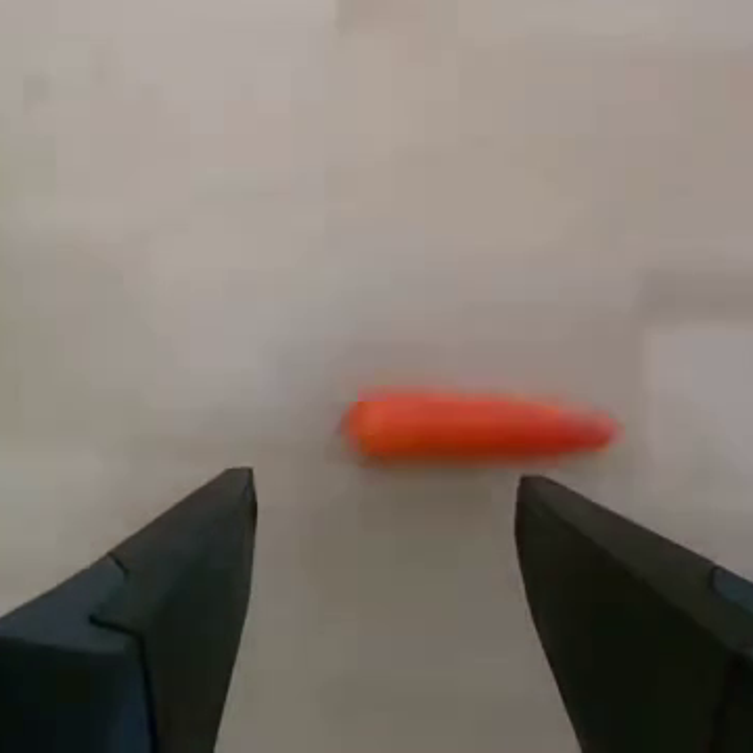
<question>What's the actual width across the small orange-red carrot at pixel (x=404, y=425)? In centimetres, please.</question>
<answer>Maybe 1.3 centimetres.</answer>
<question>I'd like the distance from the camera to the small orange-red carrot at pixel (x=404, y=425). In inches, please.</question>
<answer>About 5.5 inches from the camera.</answer>
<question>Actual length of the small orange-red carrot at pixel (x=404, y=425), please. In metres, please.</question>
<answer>It measures roughly 0.056 metres.</answer>
